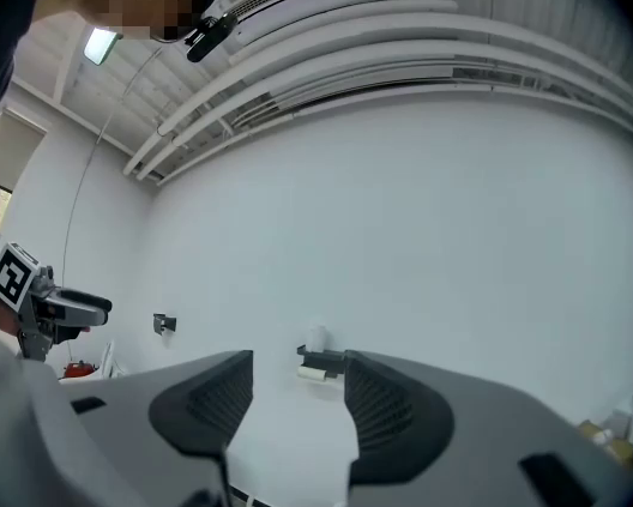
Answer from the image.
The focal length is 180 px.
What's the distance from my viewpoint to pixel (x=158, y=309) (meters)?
1.068

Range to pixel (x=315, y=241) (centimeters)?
80.3

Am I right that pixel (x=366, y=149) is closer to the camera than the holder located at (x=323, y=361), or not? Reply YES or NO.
NO

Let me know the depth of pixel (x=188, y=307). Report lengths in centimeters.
95.5

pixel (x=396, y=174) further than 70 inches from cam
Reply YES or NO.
NO

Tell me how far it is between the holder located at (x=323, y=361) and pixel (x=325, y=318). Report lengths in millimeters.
164

